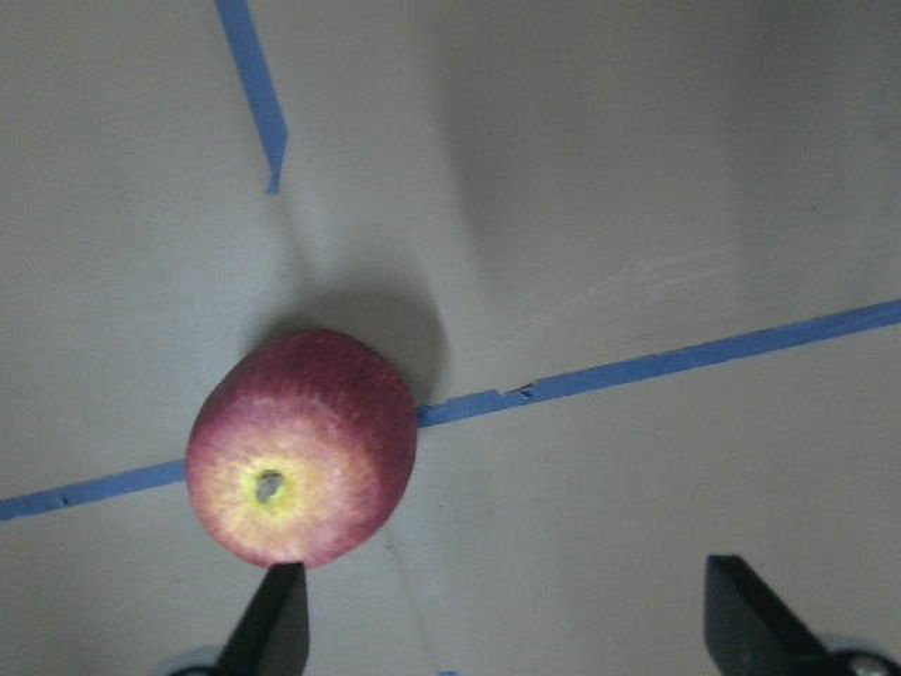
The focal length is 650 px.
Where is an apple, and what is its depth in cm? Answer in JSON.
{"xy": [299, 458], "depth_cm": 20.3}
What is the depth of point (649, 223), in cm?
23.6
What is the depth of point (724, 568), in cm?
13.6
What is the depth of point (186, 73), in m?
0.218
